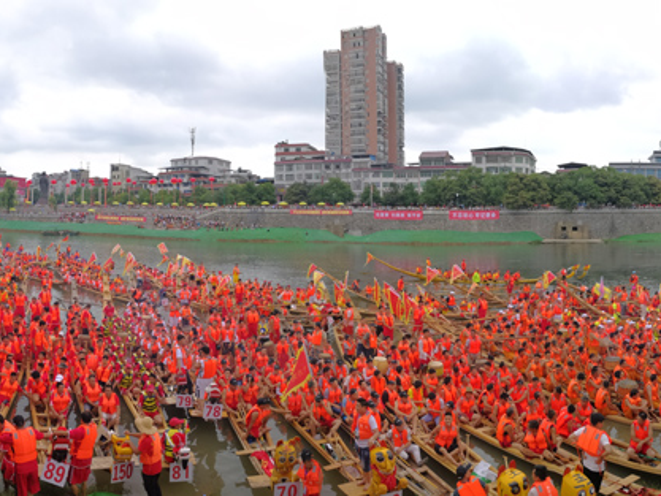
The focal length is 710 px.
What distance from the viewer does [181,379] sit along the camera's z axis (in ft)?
41.2

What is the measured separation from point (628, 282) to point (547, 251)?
60.3ft

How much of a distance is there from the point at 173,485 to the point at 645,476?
6540 millimetres

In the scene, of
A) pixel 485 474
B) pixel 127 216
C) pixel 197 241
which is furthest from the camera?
pixel 127 216

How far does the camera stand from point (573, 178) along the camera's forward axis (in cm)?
6719

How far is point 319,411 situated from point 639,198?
65000 millimetres

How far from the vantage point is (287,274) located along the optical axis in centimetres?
3919

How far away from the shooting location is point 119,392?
13.2m

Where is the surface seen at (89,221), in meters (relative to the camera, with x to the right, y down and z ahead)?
(-25.60, -2.89, 76.15)

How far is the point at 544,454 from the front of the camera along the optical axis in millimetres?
10044

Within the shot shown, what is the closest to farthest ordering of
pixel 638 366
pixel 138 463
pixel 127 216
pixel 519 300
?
pixel 138 463 → pixel 638 366 → pixel 519 300 → pixel 127 216

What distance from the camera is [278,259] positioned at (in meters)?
47.8

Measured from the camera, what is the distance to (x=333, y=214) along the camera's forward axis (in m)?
64.8

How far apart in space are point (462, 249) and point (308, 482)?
4805cm

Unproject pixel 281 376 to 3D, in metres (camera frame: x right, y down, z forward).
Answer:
(-0.86, 2.26, 12.50)

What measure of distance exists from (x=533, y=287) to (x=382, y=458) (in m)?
21.1

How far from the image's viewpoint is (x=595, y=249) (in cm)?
5592

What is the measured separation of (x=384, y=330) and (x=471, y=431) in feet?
23.5

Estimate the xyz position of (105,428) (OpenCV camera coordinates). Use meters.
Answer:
(-3.23, 2.60, 10.28)

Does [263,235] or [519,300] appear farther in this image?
[263,235]

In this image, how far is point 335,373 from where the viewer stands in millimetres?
12449

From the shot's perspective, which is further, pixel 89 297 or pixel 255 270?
pixel 255 270

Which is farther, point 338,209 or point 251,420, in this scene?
point 338,209
